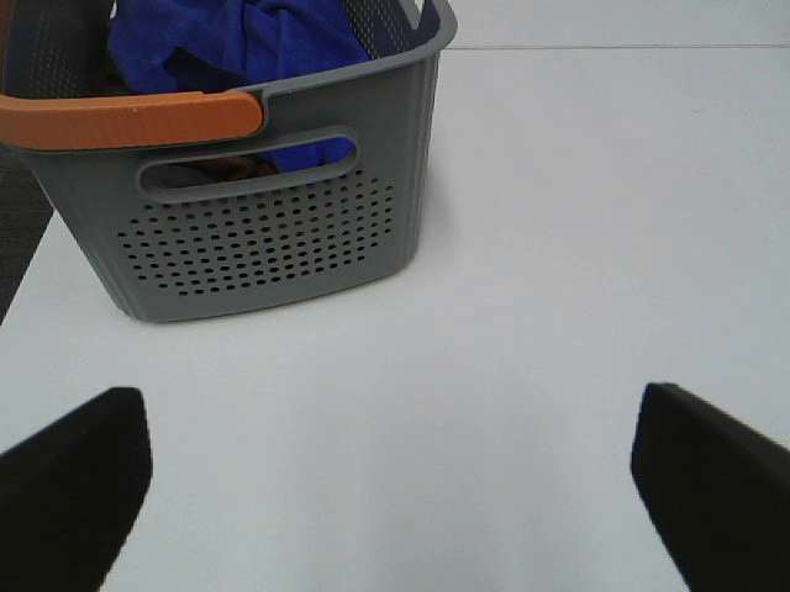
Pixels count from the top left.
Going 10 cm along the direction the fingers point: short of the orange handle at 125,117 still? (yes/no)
yes
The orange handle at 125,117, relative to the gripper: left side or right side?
left
